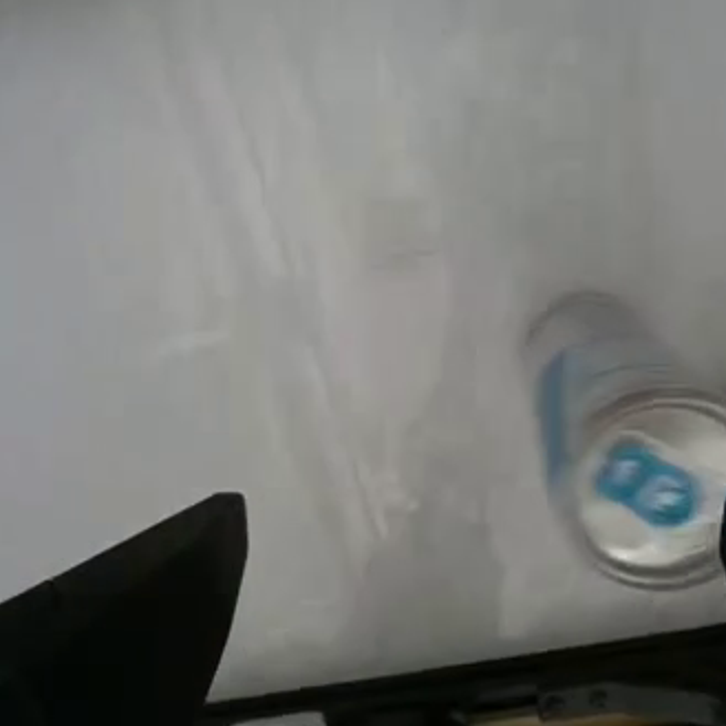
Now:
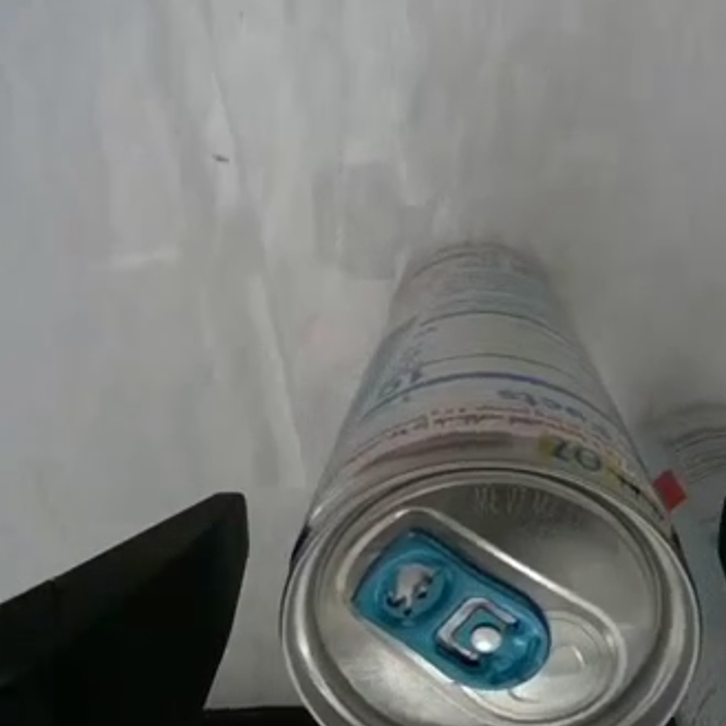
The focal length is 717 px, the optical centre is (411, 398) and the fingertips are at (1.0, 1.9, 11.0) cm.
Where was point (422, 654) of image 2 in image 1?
[638, 514]
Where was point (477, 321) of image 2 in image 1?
[614, 340]
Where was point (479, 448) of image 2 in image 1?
[649, 396]
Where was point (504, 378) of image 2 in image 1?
[643, 366]
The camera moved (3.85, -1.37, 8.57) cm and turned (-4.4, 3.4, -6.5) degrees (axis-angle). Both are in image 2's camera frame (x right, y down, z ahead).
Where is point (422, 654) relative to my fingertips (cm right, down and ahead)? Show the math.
Match in image 1: (638, 514)
Lens distortion: small
Without the rotation = (638, 514) rotated by (4.4, -3.4, 6.5) degrees = (579, 479)
Disparity in y = 479 − 654 = -175 px
Pixels from centre = 479 − 398 = 81 px
Depth = (focal length × move down − pixels from centre × move ahead) ÷ disparity = (717 × (-1.37) − 81 × 8.57) ÷ (-175) = (-982.29 − 694.17) ÷ (-175) = -1676.46 ÷ (-175) = 9.6 cm
Right of the camera = (x − centre x) × depth ÷ focal length = (422 − 411) × 9.6 ÷ 717 = 0.1 cm
Down from the camera = (y − centre y) × depth ÷ focal length = (654 − 398) × 9.6 ÷ 717 = 3.4 cm
Offset = (right, down, depth) − fingertips = (0.1, 3.4, 9.6) − (1.0, 1.9, 11.0) = (-0.9, 1.5, -1.4) cm
If I closed now, would that point be between the fingertips? yes
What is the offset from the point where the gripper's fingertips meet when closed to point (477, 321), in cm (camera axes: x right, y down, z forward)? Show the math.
Match in image 1: (614, 340)
Lens distortion: small
Without the rotation = (614, 340) rotated by (4.4, -3.4, 6.5) degrees = (579, 306)
Disparity in x = 579 − 477 = 102 px
Pixels from centre = 579 − 411 = 168 px
Depth = (focal length × move right − pixels from centre × move ahead) ÷ disparity = (717 × 3.85 − 168 × 8.57) ÷ 102 = (2760.45 − 1439.76) ÷ 102 = 1320.69 ÷ 102 = 12.9 cm
Right of the camera = (x − centre x) × depth ÷ focal length = (477 − 411) × 12.9 ÷ 717 = 1.2 cm
Down from the camera = (y − centre y) × depth ÷ focal length = (321 − 398) × 12.9 ÷ 717 = -1.4 cm
Offset = (right, down, depth) − fingertips = (1.2, -1.4, 12.9) − (1.0, 1.9, 11.0) = (0.2, -3.3, 1.9) cm
If I closed now, would that point be between the fingertips? no
